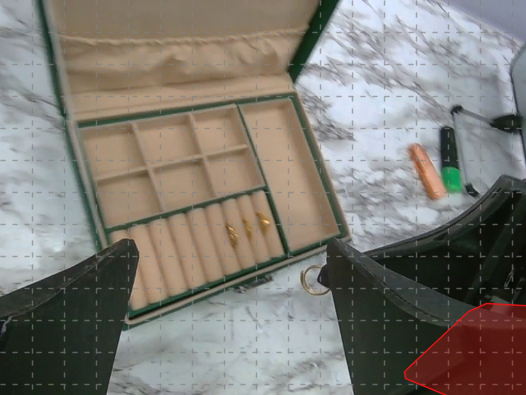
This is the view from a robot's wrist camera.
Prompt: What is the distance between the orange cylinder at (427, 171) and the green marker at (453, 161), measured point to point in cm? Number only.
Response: 6.0

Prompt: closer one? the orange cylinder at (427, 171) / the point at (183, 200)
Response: point at (183, 200)

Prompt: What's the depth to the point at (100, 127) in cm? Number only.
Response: 28.3

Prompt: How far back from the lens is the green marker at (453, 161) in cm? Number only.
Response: 53.7

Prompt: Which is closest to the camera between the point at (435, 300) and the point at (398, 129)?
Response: point at (435, 300)

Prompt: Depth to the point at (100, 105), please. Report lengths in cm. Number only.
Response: 28.6

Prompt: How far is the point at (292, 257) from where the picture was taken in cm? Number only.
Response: 32.6

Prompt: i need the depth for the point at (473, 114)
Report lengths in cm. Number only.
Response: 61.2

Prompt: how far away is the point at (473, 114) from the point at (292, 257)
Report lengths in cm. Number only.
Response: 47.7

